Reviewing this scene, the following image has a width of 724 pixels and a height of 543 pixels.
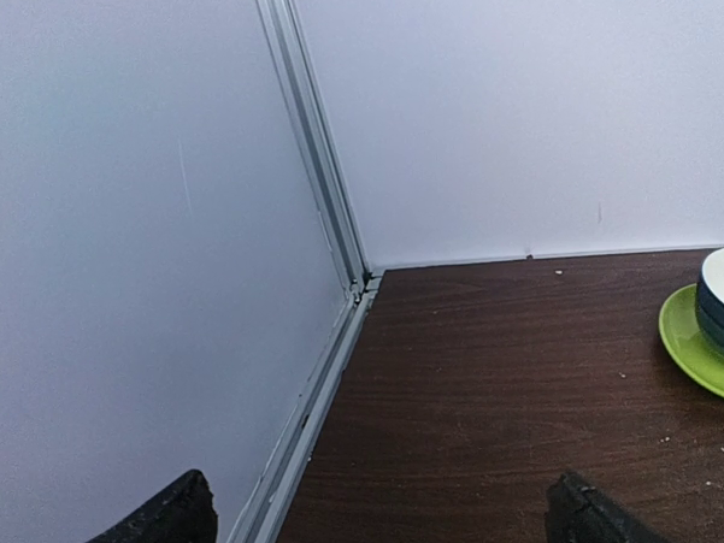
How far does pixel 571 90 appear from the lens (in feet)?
1.201

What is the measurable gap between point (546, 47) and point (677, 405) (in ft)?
1.178

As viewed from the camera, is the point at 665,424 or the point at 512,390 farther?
the point at 512,390

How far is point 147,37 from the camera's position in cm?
22.2

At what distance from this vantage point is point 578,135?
386mm

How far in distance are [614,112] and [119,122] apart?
456mm

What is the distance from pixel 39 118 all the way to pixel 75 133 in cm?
2.5

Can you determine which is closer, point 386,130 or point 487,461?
point 487,461

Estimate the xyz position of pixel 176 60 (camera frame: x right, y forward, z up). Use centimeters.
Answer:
(-13.8, 25.2, 15.7)

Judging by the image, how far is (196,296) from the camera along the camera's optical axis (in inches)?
10.38

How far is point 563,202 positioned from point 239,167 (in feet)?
1.151

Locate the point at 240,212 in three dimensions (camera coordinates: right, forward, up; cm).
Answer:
(-10.1, 32.5, 4.9)

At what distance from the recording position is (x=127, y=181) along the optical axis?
0.212 metres

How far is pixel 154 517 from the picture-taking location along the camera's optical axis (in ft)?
0.217

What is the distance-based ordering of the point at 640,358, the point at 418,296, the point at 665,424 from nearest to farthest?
the point at 665,424, the point at 640,358, the point at 418,296

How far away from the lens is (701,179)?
1.157 feet

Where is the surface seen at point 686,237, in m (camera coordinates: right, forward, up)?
(0.400, 0.390, 0.047)

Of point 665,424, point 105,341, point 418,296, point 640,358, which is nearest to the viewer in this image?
point 105,341

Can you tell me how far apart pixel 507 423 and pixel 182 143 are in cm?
30.5

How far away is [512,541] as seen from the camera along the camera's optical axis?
0.184 metres

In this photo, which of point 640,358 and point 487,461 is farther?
point 640,358

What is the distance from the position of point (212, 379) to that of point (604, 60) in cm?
47.5

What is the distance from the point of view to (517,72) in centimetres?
37.4
